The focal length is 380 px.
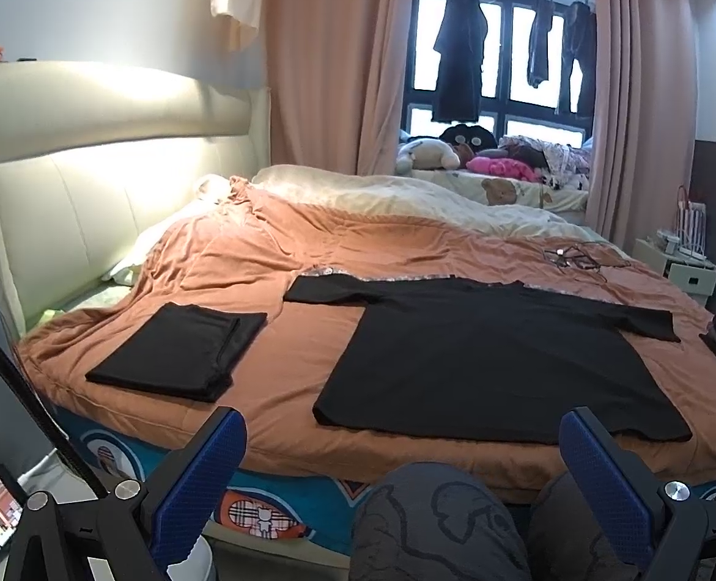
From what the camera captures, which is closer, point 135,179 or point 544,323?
point 544,323

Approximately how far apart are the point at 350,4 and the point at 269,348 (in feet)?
5.844

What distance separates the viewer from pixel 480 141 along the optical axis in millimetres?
2167

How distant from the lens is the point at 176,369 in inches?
20.27

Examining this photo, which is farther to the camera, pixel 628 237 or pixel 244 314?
pixel 628 237

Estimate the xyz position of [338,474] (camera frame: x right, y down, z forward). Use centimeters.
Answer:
(-2.8, 22.4, 41.8)

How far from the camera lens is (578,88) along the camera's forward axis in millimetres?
1907

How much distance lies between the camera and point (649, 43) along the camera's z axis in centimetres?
116.8

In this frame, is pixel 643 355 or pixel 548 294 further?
pixel 548 294

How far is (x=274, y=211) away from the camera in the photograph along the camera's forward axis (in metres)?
1.259

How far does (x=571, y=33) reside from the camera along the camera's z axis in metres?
1.683

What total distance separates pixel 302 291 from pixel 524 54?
2.375 m

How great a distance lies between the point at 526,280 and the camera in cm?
98.9

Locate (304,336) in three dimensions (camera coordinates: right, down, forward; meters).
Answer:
(-0.096, 0.082, 0.661)

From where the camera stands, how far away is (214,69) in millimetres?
1369

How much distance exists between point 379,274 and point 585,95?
6.472 ft

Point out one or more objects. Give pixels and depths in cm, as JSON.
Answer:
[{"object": "folded black garment", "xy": [180, 349], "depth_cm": 57.3}, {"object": "headboard", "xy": [110, 179], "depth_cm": 84.6}, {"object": "black T-shirt", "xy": [488, 357], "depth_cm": 58.3}, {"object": "orange bedspread", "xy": [288, 357], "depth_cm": 59.5}]

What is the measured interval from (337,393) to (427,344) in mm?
206
